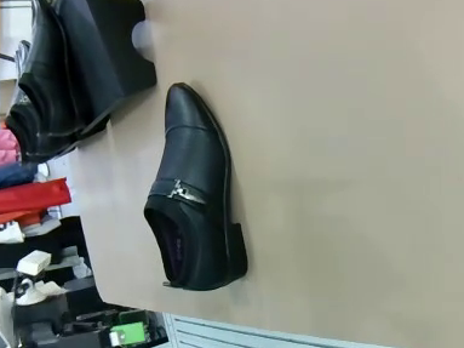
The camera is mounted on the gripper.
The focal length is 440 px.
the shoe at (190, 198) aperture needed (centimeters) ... 10.4
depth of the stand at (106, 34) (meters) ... 0.585
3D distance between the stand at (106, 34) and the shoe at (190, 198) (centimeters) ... 31.3
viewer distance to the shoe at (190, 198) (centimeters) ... 51.4
